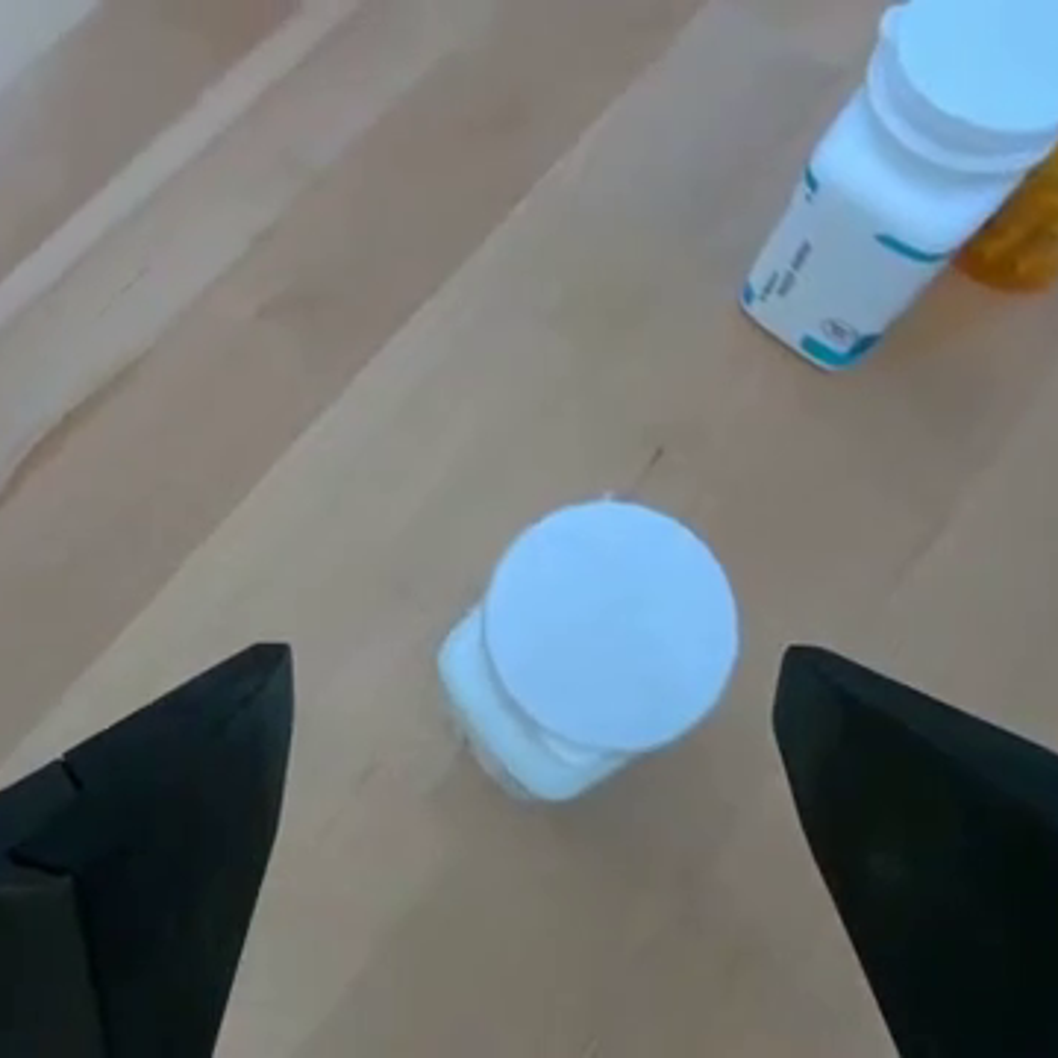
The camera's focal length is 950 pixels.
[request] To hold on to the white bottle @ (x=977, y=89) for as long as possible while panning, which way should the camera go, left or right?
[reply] right
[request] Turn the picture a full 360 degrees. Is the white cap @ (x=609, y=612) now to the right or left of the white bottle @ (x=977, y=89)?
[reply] left
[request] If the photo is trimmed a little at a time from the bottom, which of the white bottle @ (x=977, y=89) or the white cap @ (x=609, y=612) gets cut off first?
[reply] the white cap
